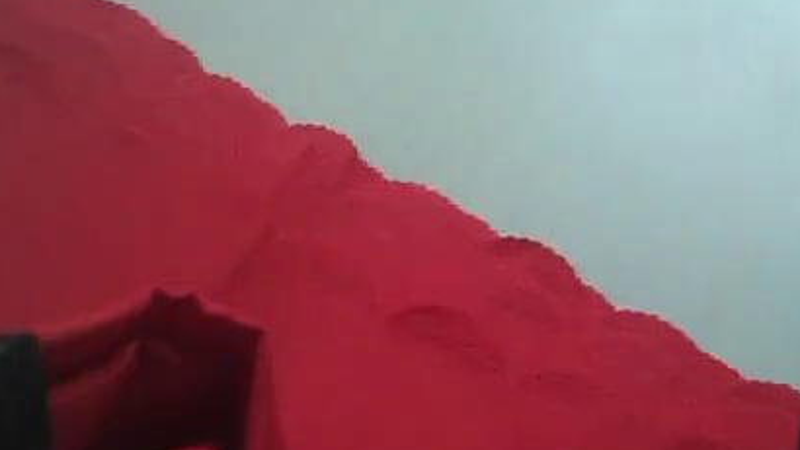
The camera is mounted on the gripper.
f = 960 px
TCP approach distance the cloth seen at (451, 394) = 9.8 cm
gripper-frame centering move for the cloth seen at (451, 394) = 0.4 cm to the right, then 6.5 cm down
